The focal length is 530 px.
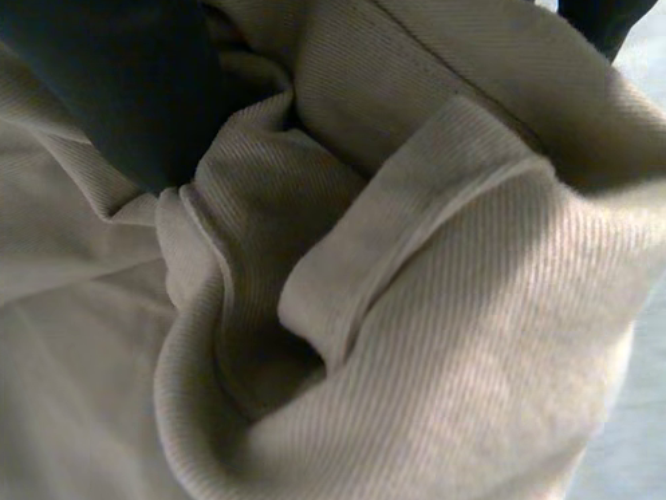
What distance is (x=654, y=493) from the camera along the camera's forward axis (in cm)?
49.2

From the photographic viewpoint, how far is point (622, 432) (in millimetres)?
507

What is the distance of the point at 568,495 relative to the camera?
50.3cm

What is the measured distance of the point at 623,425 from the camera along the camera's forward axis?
50.8 cm

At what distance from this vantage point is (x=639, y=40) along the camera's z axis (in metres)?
0.60

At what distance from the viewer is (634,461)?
500mm

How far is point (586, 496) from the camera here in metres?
0.50

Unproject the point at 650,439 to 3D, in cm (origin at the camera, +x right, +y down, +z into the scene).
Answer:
(30.3, 18.0, 50.3)

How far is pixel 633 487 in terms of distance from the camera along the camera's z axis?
0.49m

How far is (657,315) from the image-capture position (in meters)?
0.53
